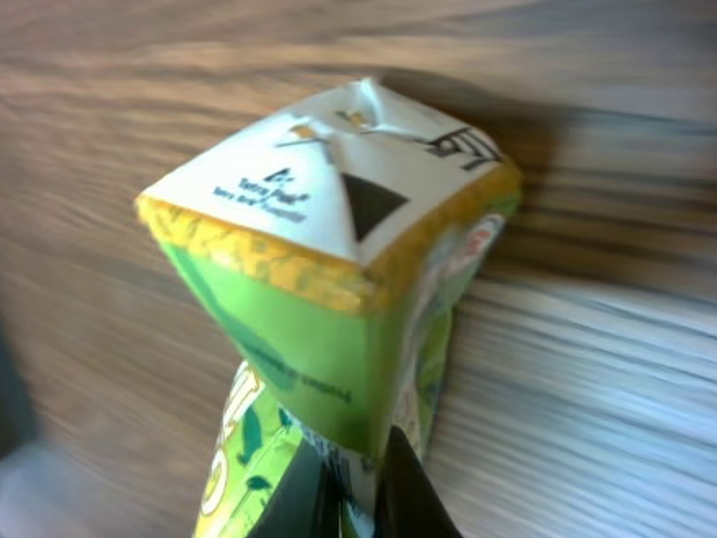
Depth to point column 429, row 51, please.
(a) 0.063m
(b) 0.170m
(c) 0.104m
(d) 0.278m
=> c
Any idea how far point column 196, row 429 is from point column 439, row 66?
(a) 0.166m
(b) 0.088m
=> a
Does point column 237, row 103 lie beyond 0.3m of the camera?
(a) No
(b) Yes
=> a
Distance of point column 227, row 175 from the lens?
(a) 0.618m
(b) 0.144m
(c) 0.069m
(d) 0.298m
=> c
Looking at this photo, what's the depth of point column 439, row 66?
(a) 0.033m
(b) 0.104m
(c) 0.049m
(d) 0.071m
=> b
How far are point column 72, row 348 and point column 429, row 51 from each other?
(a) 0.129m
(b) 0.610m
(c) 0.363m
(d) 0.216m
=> d
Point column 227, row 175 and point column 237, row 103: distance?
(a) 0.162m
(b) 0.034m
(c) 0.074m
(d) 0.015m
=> c
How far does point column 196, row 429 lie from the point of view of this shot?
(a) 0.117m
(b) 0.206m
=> b
